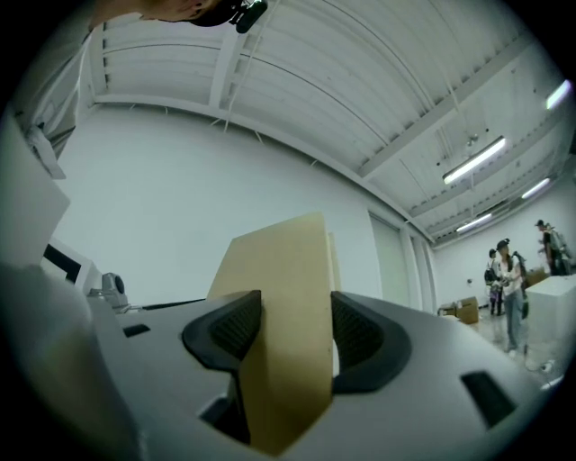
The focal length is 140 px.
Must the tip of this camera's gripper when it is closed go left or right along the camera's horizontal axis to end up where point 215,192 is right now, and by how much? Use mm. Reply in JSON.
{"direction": "left", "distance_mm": 566}

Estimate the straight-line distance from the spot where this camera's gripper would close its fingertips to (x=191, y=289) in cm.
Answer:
83.9

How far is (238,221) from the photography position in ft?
3.064

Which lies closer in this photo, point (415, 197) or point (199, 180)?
point (199, 180)

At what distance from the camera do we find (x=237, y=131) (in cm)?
123.8

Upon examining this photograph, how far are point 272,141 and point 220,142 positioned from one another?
0.588 meters

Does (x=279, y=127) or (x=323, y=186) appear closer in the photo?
(x=279, y=127)

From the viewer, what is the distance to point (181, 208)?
0.775 meters

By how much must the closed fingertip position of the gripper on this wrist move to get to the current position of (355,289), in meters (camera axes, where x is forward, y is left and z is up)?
(1.071, -0.630, -0.541)

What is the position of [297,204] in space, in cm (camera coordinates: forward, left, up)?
(124.0, -5.6, 21.4)

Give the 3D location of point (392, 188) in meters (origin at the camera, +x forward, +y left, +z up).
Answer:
(1.949, -1.719, 0.668)

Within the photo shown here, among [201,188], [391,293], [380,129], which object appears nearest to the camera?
[201,188]

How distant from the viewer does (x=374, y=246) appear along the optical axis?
1591 mm

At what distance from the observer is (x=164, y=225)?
685 millimetres

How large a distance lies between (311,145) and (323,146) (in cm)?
13.8

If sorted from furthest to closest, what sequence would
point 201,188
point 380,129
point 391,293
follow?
point 391,293 → point 380,129 → point 201,188

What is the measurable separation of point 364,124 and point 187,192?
177.5 cm

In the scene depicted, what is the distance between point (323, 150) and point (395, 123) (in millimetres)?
895

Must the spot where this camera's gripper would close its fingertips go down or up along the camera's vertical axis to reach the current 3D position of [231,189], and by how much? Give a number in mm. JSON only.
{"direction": "up", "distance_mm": 357}

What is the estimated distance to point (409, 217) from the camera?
2.325 metres

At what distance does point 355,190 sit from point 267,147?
52.76 inches

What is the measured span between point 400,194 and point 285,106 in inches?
91.97

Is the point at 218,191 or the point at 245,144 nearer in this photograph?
the point at 218,191

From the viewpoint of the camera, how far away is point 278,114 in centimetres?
110.1

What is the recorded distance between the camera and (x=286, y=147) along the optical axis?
4.915ft

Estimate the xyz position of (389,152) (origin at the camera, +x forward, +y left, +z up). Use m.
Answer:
(1.279, -1.152, 0.889)

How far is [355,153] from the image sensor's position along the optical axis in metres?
1.463
